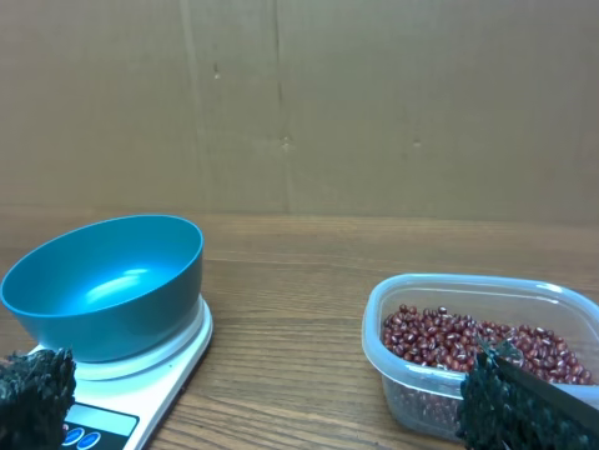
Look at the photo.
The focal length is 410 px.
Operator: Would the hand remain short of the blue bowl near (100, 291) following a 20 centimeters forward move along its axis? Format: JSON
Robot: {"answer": true}
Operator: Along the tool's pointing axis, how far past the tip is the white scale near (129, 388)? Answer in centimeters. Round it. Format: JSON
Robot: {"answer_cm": 16}
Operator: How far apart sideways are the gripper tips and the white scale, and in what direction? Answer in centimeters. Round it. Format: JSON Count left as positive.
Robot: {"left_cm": 11}
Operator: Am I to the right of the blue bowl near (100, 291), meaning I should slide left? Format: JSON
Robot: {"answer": true}
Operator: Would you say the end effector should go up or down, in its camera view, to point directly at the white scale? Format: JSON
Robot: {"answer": "down"}
